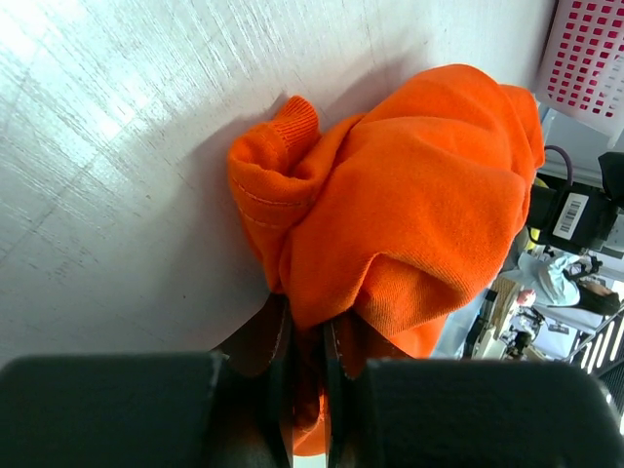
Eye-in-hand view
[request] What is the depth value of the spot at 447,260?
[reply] Maybe 10.7 cm.
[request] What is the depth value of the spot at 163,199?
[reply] Maybe 9.5 cm.
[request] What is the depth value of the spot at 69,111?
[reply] Maybe 7.1 cm.
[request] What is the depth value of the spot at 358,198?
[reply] Maybe 10.6 cm.
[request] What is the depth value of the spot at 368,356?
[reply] Maybe 7.4 cm.
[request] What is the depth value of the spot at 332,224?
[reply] Maybe 10.7 cm.
